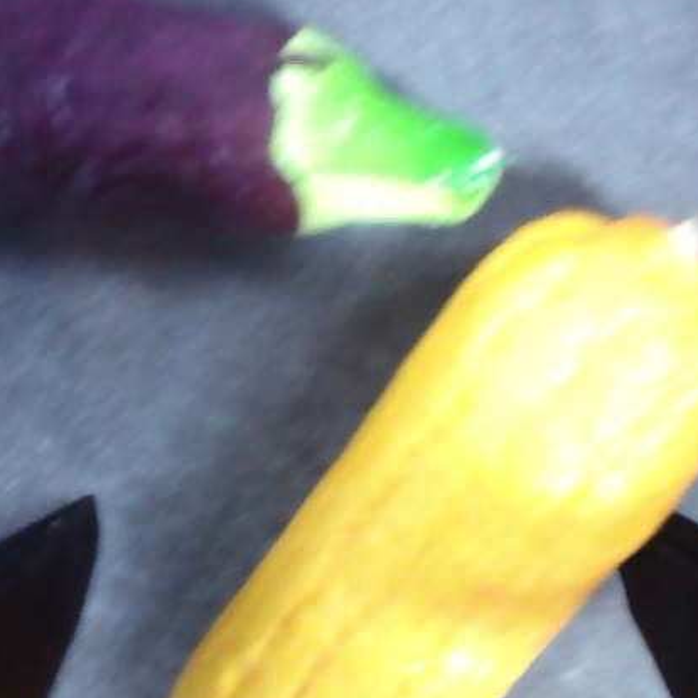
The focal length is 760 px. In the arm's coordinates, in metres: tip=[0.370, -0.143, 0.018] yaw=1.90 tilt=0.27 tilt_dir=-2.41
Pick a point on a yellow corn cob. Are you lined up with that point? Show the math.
Yellow corn cob: pixel (477, 531)
Spot straight below the gripper: (356, 518)
Error right in the picture ≈ 0.020 m
Error up in the picture ≈ 0.008 m
Picture right, in the arm's axes = (cos(yaw), sin(yaw)) = (cos(1.90), sin(1.90)) = (-0.323, 0.946)
Picture up, in the arm's axes = (-sin(yaw), cos(yaw)) = (-0.946, -0.323)
Move = error right * picture right + error up * picture up = 0.020 * (-0.323, 0.946) + 0.008 * (-0.946, -0.323) = (-0.014, 0.016) m
Goal = tip + move = (0.370, -0.143) + (-0.014, 0.016) = (0.356, -0.127) m
Distance to move = sqrt((-0.014)^2 + 0.016^2) = 0.021 m
Lined up (within 0.02 m)? 0.021 >= 0.02, so no
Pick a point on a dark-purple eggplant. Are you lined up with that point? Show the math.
Dark-purple eggplant: pixel (24, 110)
Spot straight below the gripper: (356, 518)
Error right in the picture ≈ -0.043 m
Error up in the picture ≈ 0.064 m
Picture right, in the arm's axes = (cos(yaw), sin(yaw)) = (cos(1.90), sin(1.90)) = (-0.323, 0.946)
Picture up, in the arm's axes = (-sin(yaw), cos(yaw)) = (-0.946, -0.323)
Move = error right * picture right + error up * picture up = -0.043 * (-0.323, 0.946) + 0.064 * (-0.946, -0.323) = (-0.047, -0.061) m
Goal = tip + move = (0.370, -0.143) + (-0.047, -0.061) = (0.323, -0.204) m
Distance to move = sqrt((-0.047)^2 + (-0.061)^2) = 0.077 m
Lined up (within 0.02 m)? 0.077 >= 0.02, so no
